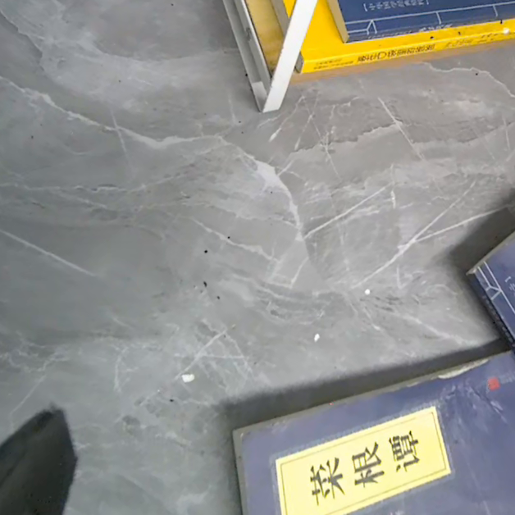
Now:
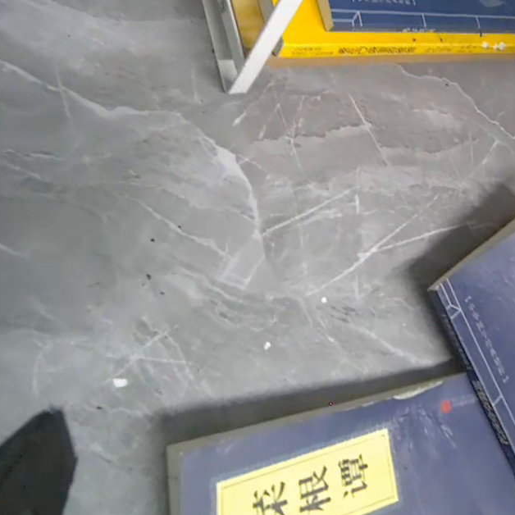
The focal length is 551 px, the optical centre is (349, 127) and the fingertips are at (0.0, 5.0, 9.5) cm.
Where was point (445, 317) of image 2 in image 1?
[486, 299]
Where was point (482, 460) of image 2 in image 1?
out of view
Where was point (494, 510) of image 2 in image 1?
out of view
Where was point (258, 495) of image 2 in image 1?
[315, 470]
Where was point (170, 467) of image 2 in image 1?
[236, 448]
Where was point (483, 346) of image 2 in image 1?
out of view
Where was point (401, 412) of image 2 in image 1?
[447, 391]
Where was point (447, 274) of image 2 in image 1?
[485, 257]
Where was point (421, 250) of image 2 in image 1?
[460, 237]
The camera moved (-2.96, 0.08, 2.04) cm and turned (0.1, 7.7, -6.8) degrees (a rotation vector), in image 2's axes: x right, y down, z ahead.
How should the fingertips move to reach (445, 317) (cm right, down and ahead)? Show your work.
Same point in image 1: (486, 299)
Lens distortion: small
Corrected for the turn = (486, 299) rotated by (-0.1, -7.7, 6.8) degrees = (389, 307)
Disparity in x = 389 - 445 = -56 px
Pixels from centre = 389 - 349 = 40 px
Depth = (focal length × move right - pixels from centre × move ahead) / disparity = (551 × (-2.96) - 40 × 2.04) / (-56) = (-1630.96 - 81.6) / (-56) = -1712.56 / (-56) = 30.6 cm
Right of the camera ≈ 5.4 cm
Down from the camera ≈ 9.9 cm
From the fingertips = (right, down, depth) - fingertips = (5.4, 9.9, 30.6) - (0.0, 5.0, 9.5) = (5.4, 4.9, 21.1) cm
Between the fingers? no
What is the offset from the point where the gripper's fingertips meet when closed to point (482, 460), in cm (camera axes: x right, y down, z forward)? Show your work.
Same point in image 1: out of view, so can't triangulate
Depth ≈ 29.5 cm
Right of the camera ≈ 7.2 cm
Down from the camera ≈ 16.7 cm
From the fingertips = (right, down, depth) - fingertips = (7.2, 16.7, 29.5) - (0.0, 5.0, 9.5) = (7.2, 11.7, 20.0) cm
Between the fingers? no
